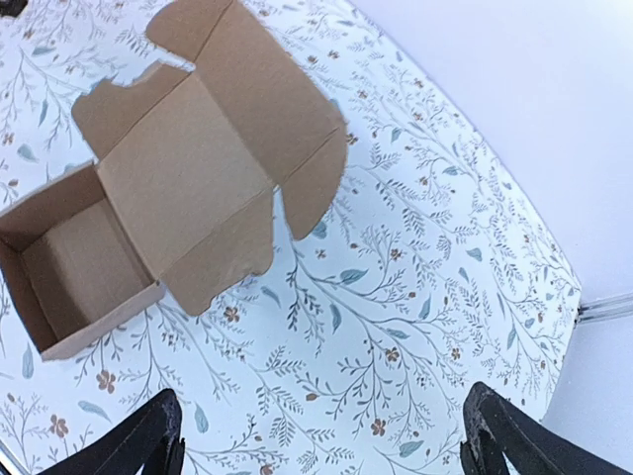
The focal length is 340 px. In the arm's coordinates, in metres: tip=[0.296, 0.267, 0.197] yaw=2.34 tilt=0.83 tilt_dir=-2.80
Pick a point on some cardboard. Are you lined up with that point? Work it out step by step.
Cardboard: at (194, 147)
Going straight down, the gripper lands at: (226, 365)
Offset right in the picture ≈ -0.042 m
Offset up in the picture ≈ 0.137 m
Picture right, in the arm's axes = (cos(yaw), sin(yaw)) = (cos(2.34), sin(2.34)) = (-0.696, 0.718)
Picture up, in the arm's axes = (-sin(yaw), cos(yaw)) = (-0.718, -0.696)
Move = offset right × picture right + offset up × picture up = -0.042 × (-0.696, 0.718) + 0.137 × (-0.718, -0.696) = (-0.069, -0.126) m
Target = tip + move = (0.296, 0.267) + (-0.069, -0.126) = (0.227, 0.141) m
Distance to move = √((-0.069)² + (-0.126)²) = 0.144 m
Lined up (within 0.02 m)? 0.144 ≥ 0.02, so no
